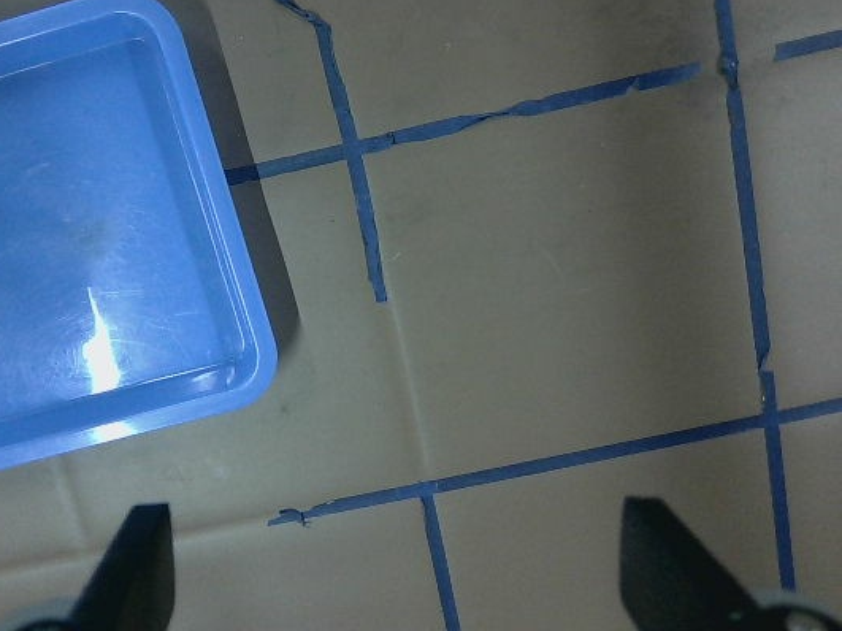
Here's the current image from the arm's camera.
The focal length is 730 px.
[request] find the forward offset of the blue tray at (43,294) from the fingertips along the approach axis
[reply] 12.9 in
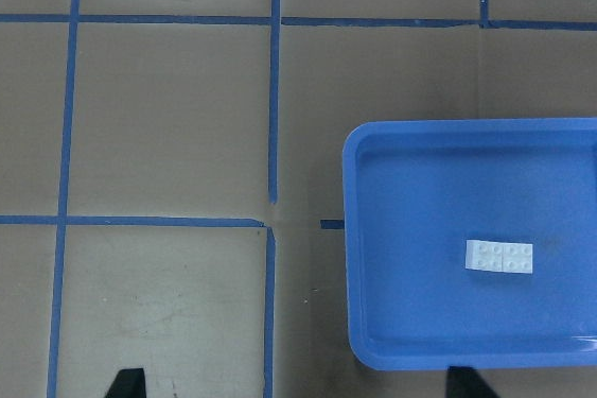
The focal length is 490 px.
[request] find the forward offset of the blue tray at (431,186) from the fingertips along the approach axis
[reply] 15.8 in
